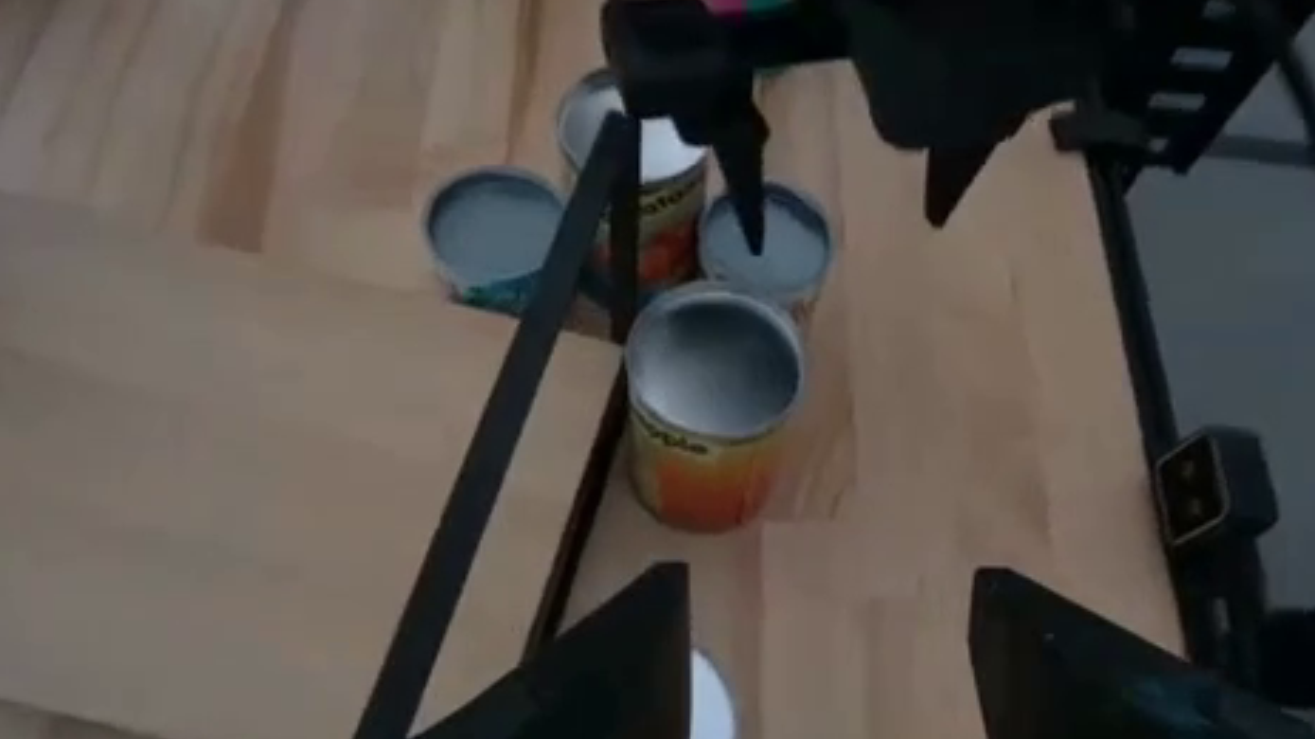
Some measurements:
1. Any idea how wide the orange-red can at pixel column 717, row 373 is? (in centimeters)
About 6.1 cm
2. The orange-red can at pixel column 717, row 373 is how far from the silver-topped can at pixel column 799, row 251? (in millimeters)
About 113 mm
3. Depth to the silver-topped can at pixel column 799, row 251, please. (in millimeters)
About 433 mm
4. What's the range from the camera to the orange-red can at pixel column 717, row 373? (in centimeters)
About 34.7 cm
